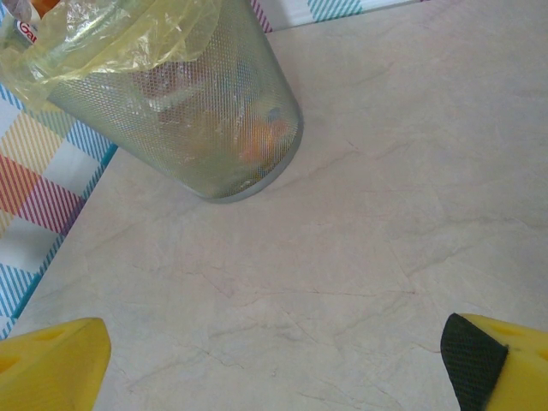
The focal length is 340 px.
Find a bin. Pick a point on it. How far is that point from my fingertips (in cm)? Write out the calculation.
Where the fingertips would meet: at (275, 333), depth ≈ 9.3 cm
Bin: at (198, 128), depth ≈ 35.2 cm
Forward = object depth - fingertip depth = 35.2 - 9.3 = 25.9 cm
Right of the fingertips ≈ -7.7 cm
Down from the fingertips ≈ -11.7 cm
Straight-line distance = √(forward² + right² + down²) = √(25.9² + (-7.7)² + (-11.7)²) = 29.4 cm
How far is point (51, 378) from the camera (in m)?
0.071
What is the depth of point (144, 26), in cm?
25.0
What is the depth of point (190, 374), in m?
0.387
